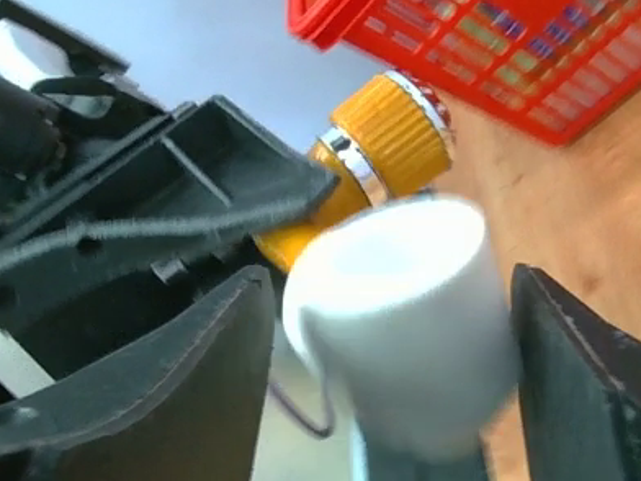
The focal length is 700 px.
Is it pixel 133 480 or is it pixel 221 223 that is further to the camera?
pixel 221 223

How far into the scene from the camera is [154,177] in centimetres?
23.9

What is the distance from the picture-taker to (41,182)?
1.020ft

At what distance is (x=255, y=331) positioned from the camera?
136 millimetres

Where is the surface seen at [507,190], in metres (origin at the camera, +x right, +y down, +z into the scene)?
(0.158, -0.042, 0.577)

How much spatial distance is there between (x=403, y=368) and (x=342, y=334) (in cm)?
1.2

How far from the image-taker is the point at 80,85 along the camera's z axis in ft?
1.293

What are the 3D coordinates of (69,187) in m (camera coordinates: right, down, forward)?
(-0.084, -0.018, 0.246)

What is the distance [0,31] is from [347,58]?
0.383 metres

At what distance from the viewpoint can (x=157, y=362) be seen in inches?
3.77

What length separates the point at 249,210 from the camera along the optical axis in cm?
19.9

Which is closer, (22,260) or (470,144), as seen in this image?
(22,260)

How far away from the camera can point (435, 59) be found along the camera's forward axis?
459 millimetres

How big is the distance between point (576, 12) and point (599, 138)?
11.5cm

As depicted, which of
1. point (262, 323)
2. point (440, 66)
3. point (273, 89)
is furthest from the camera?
point (273, 89)

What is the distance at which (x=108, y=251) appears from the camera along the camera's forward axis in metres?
0.220

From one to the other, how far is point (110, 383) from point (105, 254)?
0.138 meters

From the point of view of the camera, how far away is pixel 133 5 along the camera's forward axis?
2.458ft

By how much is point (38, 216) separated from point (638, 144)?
15.98 inches

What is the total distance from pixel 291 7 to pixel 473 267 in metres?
0.365

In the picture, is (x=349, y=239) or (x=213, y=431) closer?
(x=213, y=431)

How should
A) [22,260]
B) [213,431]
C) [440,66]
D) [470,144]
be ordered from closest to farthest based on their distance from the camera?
[213,431], [22,260], [440,66], [470,144]

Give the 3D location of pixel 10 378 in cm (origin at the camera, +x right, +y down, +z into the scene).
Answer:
(-10.4, 4.6, 25.3)
